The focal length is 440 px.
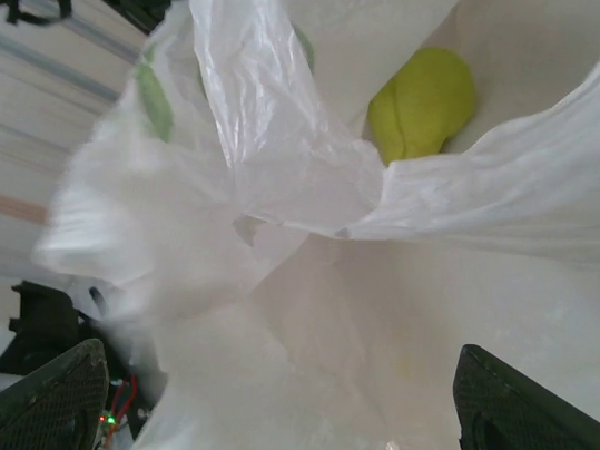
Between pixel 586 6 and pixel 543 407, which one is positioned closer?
pixel 543 407

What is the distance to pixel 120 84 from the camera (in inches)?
26.21

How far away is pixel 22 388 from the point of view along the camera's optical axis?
0.245 feet

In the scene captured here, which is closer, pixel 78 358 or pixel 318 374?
pixel 78 358

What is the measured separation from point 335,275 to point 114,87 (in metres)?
0.522

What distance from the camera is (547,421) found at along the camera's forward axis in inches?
2.77

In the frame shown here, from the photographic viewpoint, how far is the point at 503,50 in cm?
28.7

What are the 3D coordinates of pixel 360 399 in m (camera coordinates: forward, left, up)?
(0.288, -0.039, -0.113)

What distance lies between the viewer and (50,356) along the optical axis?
41.5cm

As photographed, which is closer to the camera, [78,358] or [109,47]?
[78,358]

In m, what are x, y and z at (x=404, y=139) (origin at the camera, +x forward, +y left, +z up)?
(0.291, -0.068, 0.056)

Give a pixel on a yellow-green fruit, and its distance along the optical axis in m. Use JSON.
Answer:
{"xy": [422, 104], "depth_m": 0.280}

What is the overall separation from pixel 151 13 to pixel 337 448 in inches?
11.42

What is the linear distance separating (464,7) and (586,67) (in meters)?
0.107

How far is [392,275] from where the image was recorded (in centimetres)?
29.8

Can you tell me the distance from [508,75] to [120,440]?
509 mm

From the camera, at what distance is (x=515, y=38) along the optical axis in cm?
28.3

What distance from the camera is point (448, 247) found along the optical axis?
27.4cm
